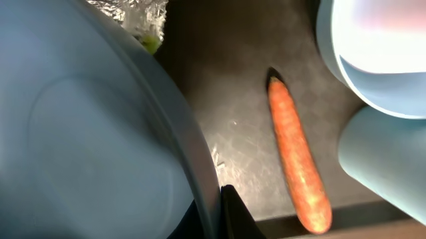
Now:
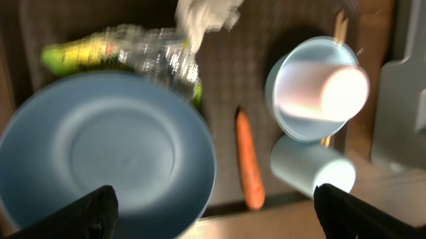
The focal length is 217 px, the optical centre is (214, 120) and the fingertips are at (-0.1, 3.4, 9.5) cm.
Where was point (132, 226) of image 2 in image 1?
out of view
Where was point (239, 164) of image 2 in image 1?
[283, 164]
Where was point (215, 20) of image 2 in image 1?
out of view
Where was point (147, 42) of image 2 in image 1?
out of view
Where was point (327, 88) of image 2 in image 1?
out of view
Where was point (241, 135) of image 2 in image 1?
[279, 116]
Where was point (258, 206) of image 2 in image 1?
[321, 229]
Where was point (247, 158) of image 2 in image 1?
[294, 153]
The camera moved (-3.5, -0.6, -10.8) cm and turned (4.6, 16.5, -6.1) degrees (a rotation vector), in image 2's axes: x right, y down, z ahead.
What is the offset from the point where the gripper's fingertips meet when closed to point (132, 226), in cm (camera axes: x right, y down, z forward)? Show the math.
Match in image 1: out of view, so can't triangulate
Depth by eye ≈ 26.1 cm
Right of the camera ≈ -9.9 cm
Down from the camera ≈ 12.9 cm
From the fingertips = (right, down, depth) − fingertips = (-9.9, 12.9, 26.1) − (-0.1, 3.4, 9.5) = (-9.8, 9.5, 16.6) cm
Between the fingers? no
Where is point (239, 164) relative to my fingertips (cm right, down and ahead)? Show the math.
Match in image 1: (283, 164)
Lens distortion: small
Without the rotation = (283, 164) rotated by (-4.6, -16.5, 6.1) degrees = (213, 184)
Parallax in x = 213 − 239 = -26 px
Pixels from centre = 213 − 214 = -1 px
Depth = (focal length × move right − pixels from centre × move ahead) ÷ parallax = (217 × (-3.5) − (-1) × (-10.8)) ÷ (-26) = (-759.5 − 10.8) ÷ (-26) = -770.3 ÷ (-26) = 29.6 cm
Right of the camera ≈ 3.5 cm
Down from the camera ≈ 6.2 cm
From the fingertips = (right, down, depth) − fingertips = (3.5, 6.2, 29.6) − (-0.1, 3.4, 9.5) = (3.6, 2.8, 20.1) cm
Between the fingers? no
